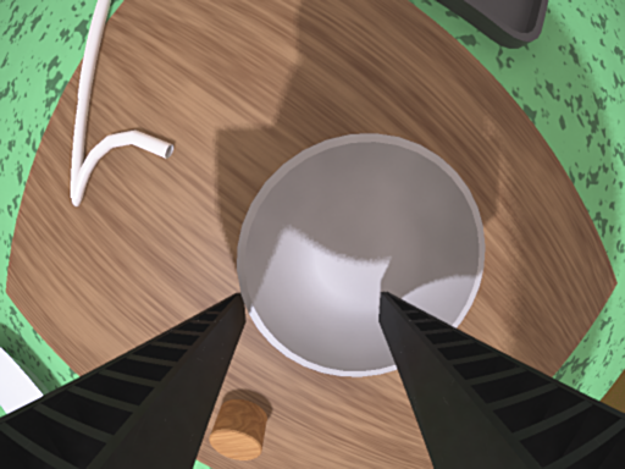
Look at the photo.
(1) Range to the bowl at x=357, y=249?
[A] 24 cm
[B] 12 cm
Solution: B
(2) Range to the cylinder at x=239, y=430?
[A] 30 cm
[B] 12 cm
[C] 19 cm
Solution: B
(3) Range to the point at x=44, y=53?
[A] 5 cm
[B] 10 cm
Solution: B
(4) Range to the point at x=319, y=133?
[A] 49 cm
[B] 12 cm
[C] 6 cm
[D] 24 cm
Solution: B
